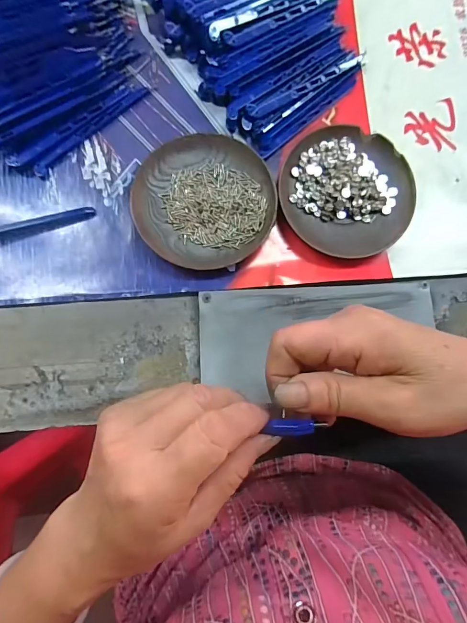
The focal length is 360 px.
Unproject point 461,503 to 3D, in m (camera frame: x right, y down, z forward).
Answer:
(0.267, 0.225, 0.421)

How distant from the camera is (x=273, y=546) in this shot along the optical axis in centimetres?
27.3

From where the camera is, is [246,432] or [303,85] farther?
[303,85]

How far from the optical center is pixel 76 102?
1.016 feet

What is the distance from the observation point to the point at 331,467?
372 millimetres

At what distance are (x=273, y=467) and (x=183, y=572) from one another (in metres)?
0.13

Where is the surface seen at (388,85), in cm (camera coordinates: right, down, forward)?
(14.5, -21.1, 33.7)

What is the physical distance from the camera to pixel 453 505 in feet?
1.41

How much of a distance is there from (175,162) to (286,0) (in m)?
0.17

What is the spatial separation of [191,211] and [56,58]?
166 millimetres

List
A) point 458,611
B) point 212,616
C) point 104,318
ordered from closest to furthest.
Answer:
point 458,611
point 212,616
point 104,318

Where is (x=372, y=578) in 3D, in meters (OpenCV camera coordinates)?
(0.088, 0.170, 0.229)

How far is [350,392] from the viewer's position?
17.3 centimetres

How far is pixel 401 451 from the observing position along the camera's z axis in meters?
0.48

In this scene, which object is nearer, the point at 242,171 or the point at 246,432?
the point at 246,432

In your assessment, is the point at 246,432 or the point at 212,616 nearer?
the point at 246,432

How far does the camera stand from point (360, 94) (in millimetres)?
334

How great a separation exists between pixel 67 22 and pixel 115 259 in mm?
196

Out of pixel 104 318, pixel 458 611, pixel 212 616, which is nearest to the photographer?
pixel 458 611

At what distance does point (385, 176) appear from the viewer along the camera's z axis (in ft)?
1.03

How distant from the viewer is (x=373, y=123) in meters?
0.33

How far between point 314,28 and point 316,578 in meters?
0.44

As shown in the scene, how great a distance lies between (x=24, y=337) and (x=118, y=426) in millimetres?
165
